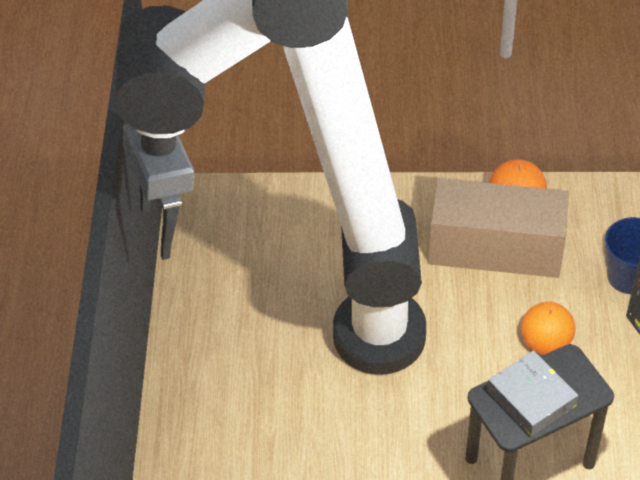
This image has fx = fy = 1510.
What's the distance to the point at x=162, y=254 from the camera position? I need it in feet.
Around 6.1 feet.

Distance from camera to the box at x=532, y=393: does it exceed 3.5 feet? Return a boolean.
True

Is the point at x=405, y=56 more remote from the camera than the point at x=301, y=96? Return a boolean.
True

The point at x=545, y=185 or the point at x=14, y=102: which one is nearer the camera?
It looks like the point at x=545, y=185 is nearer.

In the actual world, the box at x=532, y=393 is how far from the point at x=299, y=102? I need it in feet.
About 5.7 feet apart.

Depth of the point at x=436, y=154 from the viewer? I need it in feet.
I'd estimate 10.9 feet.

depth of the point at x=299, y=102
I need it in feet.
Depth: 11.3 feet.

